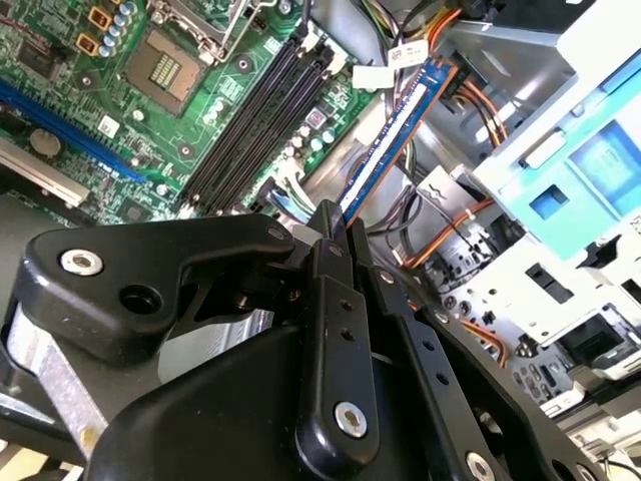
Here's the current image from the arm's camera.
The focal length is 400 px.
**The ram at <393, 133> or the spot at <551, 282>, farther from camera? Reply in plain English.**
The spot at <551, 282> is further away.

**The spot at <591, 81> or the spot at <263, 438>, farther from camera? Reply in plain English.**
The spot at <591, 81> is further away.

**The spot at <451, 330> or the spot at <145, 205>, farther from camera? Reply in plain English.**
The spot at <145, 205> is further away.

**For this image, determine the depth of the spot at <394, 196>. Reply in plain English.**
Maybe 324 mm.

**Estimate the camera's range to the spot at <109, 212>. Reply in plain English.**
The depth is 316 mm.

**Quick check: how far is the ram at <393, 133> from the spot at <109, 212>? Reply in plain English.**
Best guess: 262 mm.

**Straight-line distance, the spot at <145, 205> to the spot at <591, 81>? Reply in plain English.**
Looks like 293 mm.

